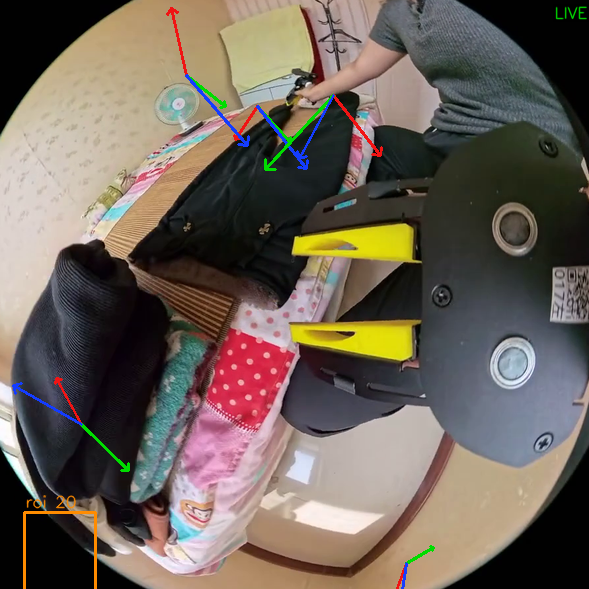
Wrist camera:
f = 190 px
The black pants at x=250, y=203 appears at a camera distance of 0.386 m.
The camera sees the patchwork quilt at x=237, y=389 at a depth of 0.262 m.
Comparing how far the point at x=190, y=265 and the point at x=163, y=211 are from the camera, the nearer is the point at x=190, y=265.
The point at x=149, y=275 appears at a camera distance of 0.409 m.
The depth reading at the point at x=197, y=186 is 0.503 m.
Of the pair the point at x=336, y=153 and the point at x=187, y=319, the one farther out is the point at x=336, y=153.
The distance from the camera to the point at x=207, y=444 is 0.222 m.
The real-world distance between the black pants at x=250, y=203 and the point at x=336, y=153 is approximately 0.304 m.
